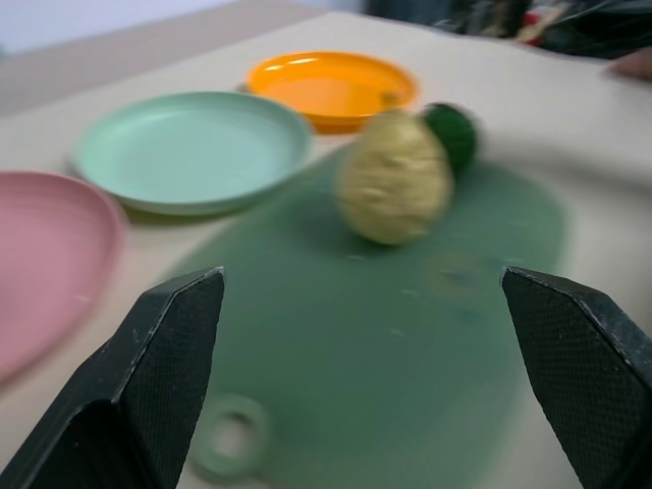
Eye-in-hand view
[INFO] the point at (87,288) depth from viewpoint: 23.1 centimetres
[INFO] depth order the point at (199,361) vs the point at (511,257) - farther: the point at (511,257)
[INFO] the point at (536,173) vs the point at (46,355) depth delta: 15.3 centimetres
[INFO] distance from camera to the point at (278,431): 18.0 centimetres
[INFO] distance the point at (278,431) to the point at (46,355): 12.8 centimetres
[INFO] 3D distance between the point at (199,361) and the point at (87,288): 18.7 centimetres
